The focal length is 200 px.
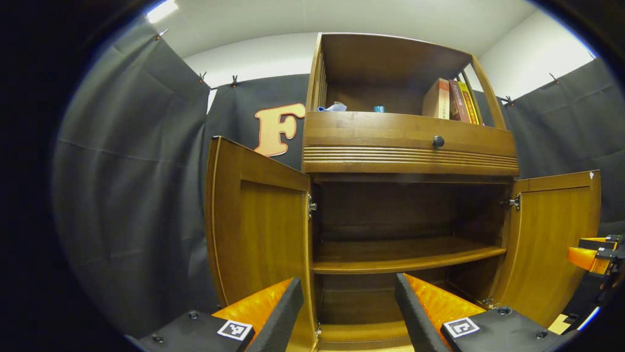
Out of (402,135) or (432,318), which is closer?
(432,318)

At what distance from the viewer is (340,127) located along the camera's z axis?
1.328 feet

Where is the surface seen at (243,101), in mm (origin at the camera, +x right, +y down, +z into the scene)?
(-427, -509, 1074)

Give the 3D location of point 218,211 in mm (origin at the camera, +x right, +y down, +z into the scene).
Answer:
(-73, 29, 138)

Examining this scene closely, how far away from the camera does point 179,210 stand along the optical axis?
73.4 centimetres

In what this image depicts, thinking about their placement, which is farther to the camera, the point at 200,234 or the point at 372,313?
the point at 200,234

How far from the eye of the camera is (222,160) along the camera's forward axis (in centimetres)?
14.5

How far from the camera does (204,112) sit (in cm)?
96.5

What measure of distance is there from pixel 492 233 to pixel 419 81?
0.799 m

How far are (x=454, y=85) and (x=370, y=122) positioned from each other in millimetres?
520

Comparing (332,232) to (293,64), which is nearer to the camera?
(332,232)

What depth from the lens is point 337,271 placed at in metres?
0.376

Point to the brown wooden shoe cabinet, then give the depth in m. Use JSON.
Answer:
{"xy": [408, 161], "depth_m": 0.372}

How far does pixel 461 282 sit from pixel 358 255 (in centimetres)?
50.4

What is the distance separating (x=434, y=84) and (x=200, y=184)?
3.845 feet

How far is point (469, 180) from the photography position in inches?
14.29

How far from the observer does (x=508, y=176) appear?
0.337 meters

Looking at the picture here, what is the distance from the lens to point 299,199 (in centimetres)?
36.4

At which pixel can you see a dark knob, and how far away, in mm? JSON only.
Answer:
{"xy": [438, 142], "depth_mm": 357}
